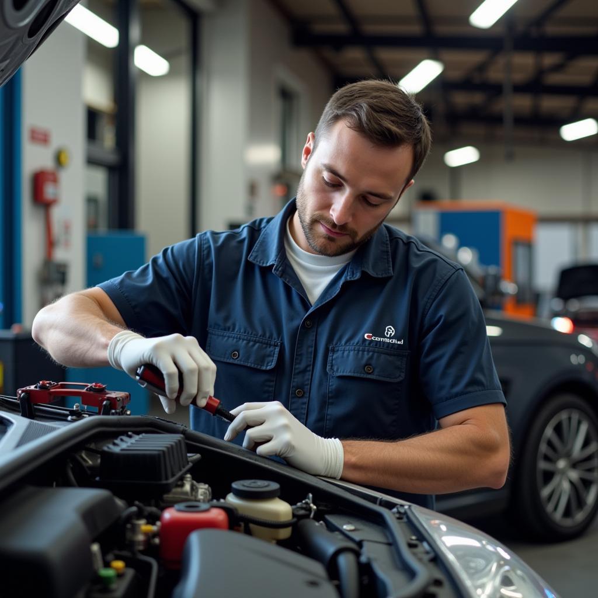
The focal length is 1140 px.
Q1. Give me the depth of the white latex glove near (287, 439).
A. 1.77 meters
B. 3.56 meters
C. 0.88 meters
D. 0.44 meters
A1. A. 1.77 meters

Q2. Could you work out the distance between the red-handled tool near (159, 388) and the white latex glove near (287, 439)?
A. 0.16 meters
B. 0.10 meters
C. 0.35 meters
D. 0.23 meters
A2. D. 0.23 meters

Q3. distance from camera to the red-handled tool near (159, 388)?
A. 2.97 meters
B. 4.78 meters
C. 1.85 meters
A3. C. 1.85 meters

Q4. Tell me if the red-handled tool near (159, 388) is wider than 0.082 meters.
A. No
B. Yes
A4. A. No

